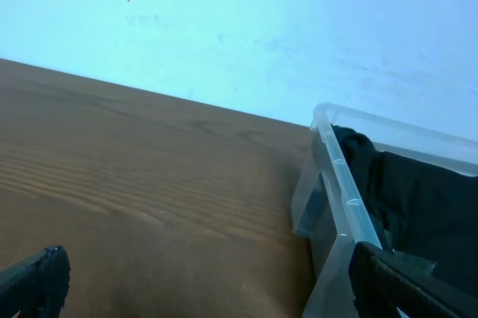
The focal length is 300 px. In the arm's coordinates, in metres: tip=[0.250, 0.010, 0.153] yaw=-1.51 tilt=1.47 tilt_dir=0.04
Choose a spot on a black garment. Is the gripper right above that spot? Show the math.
Black garment: at (420, 195)
Going straight down, the gripper lands: below the picture
Error right in the picture ≈ 0.174 m
Error up in the picture ≈ 0.111 m
Picture right, in the arm's axes = (cos(yaw), sin(yaw)) = (cos(-1.51), sin(-1.51)) = (0.061, -0.998)
Picture up, in the arm's axes = (-sin(yaw), cos(yaw)) = (0.998, 0.061)
Move = error right · picture right + error up · picture up = 0.174 · (0.061, -0.998) + 0.111 · (0.998, 0.061) = (0.121, -0.167) m
Goal = tip + move = (0.250, 0.010) + (0.121, -0.167) = (0.371, -0.157) m
Length of the move = √(0.121² + (-0.167)²) = 0.206 m
Lined up (within 0.02 m)? 0.206 ≥ 0.02, so no
